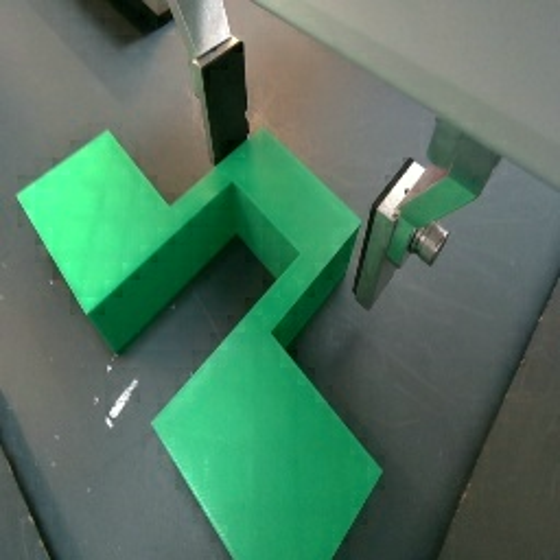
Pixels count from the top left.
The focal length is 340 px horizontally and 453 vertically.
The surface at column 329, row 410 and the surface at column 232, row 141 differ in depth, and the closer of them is the surface at column 329, row 410.
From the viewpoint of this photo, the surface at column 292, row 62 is 24 cm away.
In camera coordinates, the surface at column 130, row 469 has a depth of 13 cm.
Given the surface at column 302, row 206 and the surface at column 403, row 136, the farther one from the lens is the surface at column 403, row 136.
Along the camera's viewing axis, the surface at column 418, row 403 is 14 cm out.
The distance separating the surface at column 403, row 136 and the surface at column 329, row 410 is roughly 15 cm.
